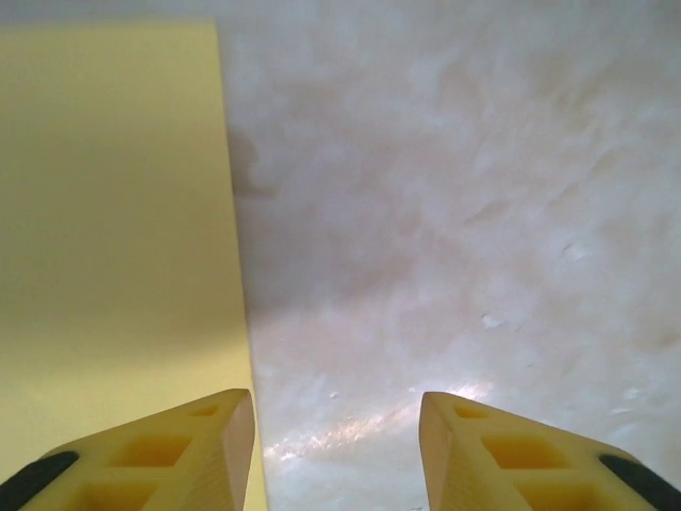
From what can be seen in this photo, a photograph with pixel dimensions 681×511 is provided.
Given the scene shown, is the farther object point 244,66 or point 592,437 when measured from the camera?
point 592,437

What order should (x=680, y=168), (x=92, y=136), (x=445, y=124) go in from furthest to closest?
(x=680, y=168)
(x=445, y=124)
(x=92, y=136)

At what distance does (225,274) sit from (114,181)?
0.051 meters

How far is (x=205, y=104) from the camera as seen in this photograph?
15.3 centimetres

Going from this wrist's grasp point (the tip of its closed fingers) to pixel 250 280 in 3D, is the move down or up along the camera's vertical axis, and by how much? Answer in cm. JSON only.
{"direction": "up", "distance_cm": 2.6}

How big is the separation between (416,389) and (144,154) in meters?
0.139

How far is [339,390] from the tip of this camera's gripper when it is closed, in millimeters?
75

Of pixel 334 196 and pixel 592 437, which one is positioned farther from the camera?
pixel 592 437

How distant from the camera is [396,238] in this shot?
0.169m

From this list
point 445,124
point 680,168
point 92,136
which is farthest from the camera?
point 680,168

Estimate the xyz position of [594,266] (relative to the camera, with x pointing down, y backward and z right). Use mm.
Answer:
(3, -188, 118)

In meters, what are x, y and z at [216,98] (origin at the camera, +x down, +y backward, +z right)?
(-0.059, -0.154, -0.043)

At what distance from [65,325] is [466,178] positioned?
0.534 ft

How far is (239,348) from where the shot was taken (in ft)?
0.518

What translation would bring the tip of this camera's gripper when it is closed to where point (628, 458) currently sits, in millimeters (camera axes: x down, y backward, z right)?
(-3, 29, 45)

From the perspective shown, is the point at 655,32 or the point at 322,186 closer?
the point at 322,186

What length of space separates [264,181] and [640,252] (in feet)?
0.571

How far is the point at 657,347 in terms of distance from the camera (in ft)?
0.643

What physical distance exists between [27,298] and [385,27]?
167 mm

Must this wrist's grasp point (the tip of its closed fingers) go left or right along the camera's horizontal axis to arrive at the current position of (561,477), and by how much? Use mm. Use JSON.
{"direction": "right", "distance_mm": 32}

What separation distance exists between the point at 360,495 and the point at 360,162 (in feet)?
0.440

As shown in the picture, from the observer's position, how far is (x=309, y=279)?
16.2 centimetres

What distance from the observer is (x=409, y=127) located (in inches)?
6.64

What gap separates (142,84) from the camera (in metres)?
0.148

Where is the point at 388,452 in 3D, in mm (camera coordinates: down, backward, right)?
(79, -171, 23)

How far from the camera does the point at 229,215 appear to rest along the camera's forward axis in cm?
15.6

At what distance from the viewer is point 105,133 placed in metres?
0.147
